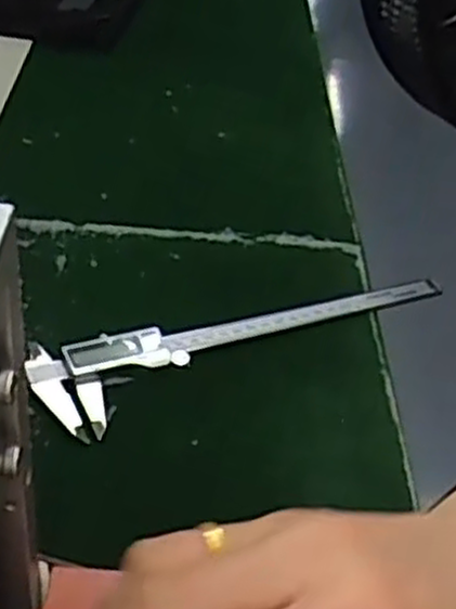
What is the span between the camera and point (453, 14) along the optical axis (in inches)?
23.05

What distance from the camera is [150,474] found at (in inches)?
17.76

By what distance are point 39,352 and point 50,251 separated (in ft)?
0.376

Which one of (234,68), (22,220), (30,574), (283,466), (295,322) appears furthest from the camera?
(234,68)

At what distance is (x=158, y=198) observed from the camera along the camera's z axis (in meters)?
0.715

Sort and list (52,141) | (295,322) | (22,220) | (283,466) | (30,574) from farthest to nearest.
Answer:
(52,141) > (22,220) > (295,322) > (283,466) > (30,574)

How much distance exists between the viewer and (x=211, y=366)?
50.6 cm

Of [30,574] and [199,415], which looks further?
[199,415]

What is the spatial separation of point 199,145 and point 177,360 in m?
0.302

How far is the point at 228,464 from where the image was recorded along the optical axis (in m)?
0.460

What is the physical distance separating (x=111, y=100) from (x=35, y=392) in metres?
0.366

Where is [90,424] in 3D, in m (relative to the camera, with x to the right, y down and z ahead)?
(-0.075, 0.065, 0.458)

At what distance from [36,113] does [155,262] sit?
0.708 ft

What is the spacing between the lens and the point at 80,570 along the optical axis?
0.264 meters

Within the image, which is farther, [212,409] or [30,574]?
[212,409]

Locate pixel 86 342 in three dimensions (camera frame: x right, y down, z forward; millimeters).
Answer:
(-83, 23, 494)

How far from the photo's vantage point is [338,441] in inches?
18.74

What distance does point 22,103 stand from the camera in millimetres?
717

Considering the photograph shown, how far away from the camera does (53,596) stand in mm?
257

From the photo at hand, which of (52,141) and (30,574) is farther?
(52,141)

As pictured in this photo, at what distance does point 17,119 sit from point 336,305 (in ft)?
1.057

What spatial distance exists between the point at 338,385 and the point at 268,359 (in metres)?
0.045

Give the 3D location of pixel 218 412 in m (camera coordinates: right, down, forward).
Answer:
(-0.006, 0.061, 0.481)
